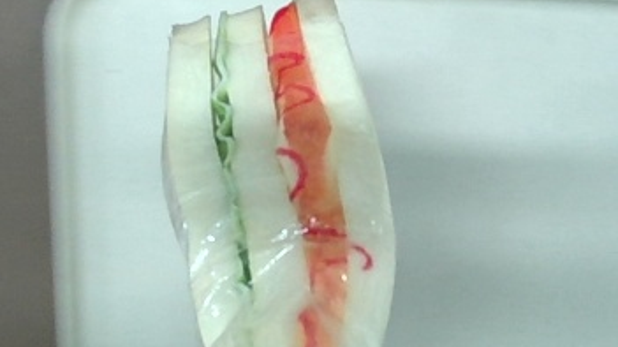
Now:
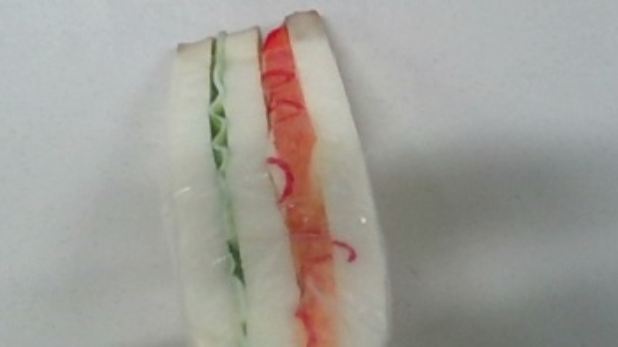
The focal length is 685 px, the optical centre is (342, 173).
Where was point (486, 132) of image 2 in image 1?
[596, 163]
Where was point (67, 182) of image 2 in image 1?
hidden
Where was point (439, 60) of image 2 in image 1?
[576, 111]
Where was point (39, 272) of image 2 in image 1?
hidden
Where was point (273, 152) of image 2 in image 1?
moved
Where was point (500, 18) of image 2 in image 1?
out of view
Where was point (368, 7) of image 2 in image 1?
[540, 69]
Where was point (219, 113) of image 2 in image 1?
moved
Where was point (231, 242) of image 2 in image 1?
moved
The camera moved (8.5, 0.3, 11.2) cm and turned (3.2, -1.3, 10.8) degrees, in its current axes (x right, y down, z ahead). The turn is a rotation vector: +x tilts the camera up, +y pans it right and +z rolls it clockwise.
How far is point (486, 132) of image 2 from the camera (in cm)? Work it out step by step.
Same point in image 1: (596, 163)
Lens distortion: small
With the camera's turn undone = (596, 163) rotated by (-3.2, 1.3, -10.8) degrees = (611, 152)
Disparity in x = 611 − 486 = 125 px
Pixels from centre = 611 − 342 = 269 px
Depth = (focal length × move right − pixels from centre × move ahead) / disparity = (685 × 8.5 − 269 × 11.2) / 125 = (5822.5 − 3012.8) / 125 = 2809.7 / 125 = 22.5 cm
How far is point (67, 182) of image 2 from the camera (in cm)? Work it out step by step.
Same point in image 1: hidden, so can't triangulate
Estimated depth ≈ 21.8 cm
